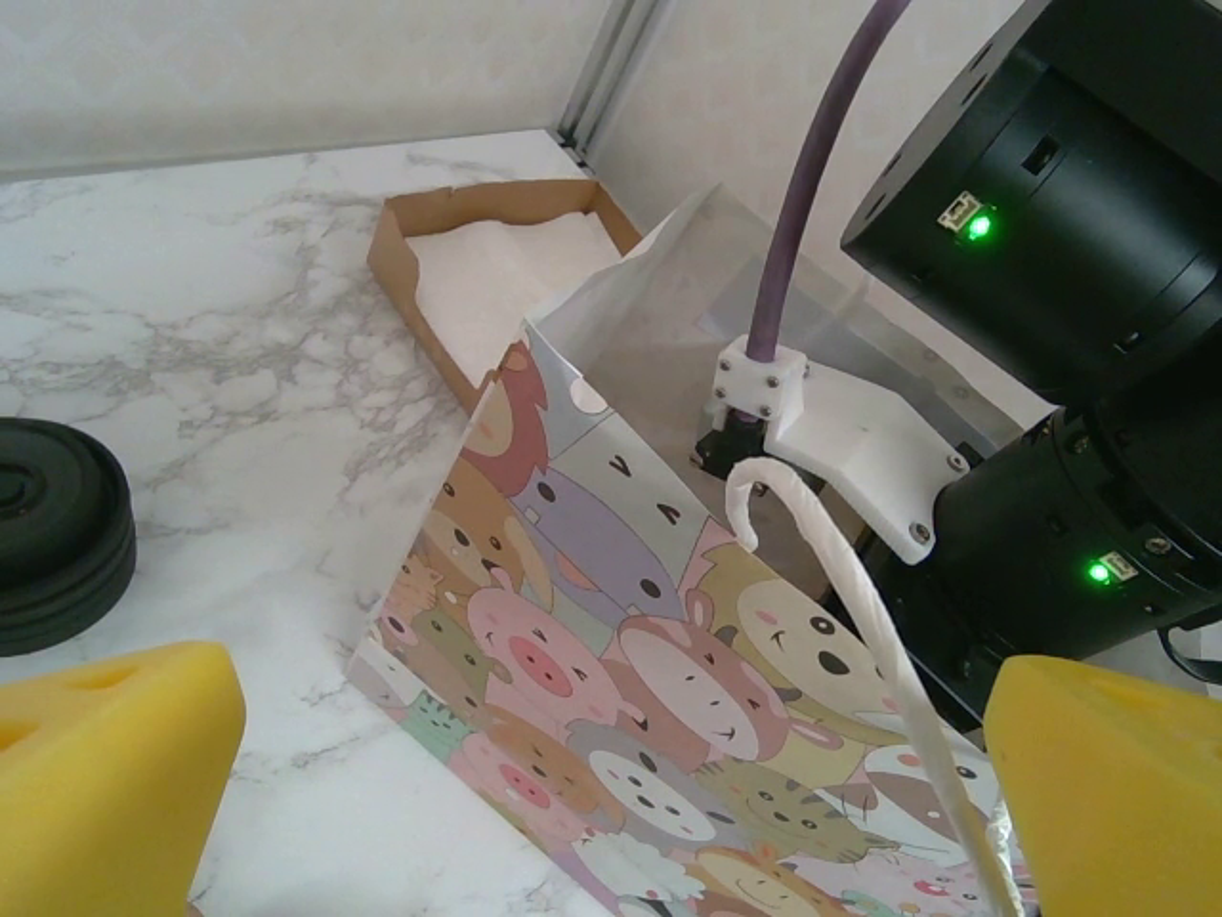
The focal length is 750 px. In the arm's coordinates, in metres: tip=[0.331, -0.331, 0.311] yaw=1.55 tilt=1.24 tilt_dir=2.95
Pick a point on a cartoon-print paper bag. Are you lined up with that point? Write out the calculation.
Cartoon-print paper bag: pixel (632, 669)
Spot straight below the gripper: below the image
Offset right in the image ≈ 0.056 m
Offset up in the image ≈ 0.054 m
Image right, in the arm's axes = (cos(yaw), sin(yaw)) = (cos(1.55), sin(1.55)) = (0.021, 1.000)
Image up, in the arm's axes = (-sin(yaw), cos(yaw)) = (-1.000, 0.021)
Move = offset right · image right + offset up · image up = 0.056 · (0.021, 1.000) + 0.054 · (-1.000, 0.021) = (-0.053, 0.057) m
Target = tip + move = (0.331, -0.331) + (-0.053, 0.057) = (0.278, -0.274) m
Length of the move = √((-0.053)² + 0.057²) = 0.078 m
Lined up (within 0.02 m)? 0.078 ≥ 0.02, so no
